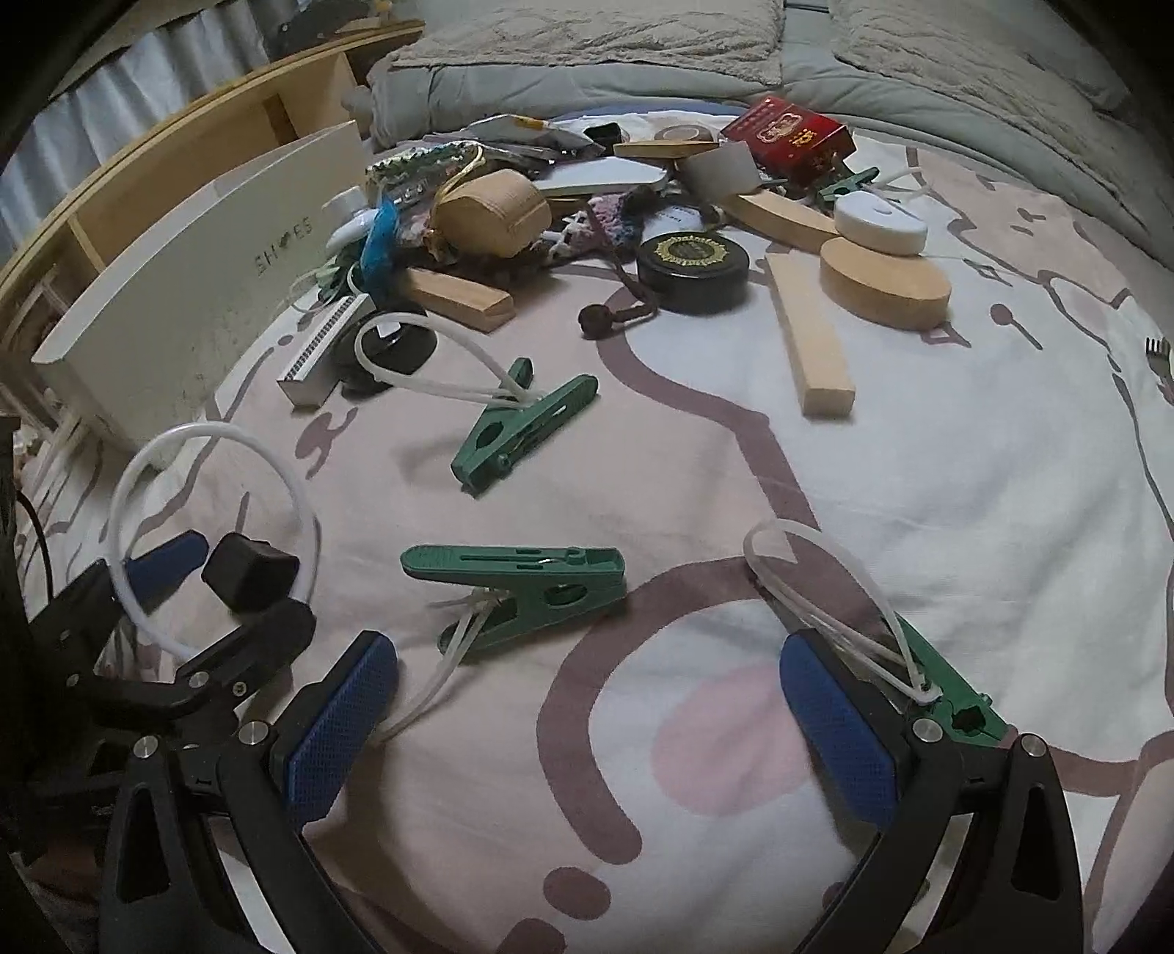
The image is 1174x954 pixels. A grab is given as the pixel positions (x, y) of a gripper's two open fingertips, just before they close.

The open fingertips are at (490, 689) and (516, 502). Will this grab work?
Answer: Yes

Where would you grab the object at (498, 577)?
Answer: [[520, 660], [525, 526]]

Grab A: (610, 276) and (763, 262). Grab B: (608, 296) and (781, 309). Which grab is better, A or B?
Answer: A

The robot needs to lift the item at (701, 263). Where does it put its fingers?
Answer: [[613, 274], [773, 277]]

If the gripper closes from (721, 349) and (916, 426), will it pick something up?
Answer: Yes

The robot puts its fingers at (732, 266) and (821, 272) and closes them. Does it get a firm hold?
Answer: No

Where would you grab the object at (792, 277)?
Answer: [[753, 316], [848, 324]]

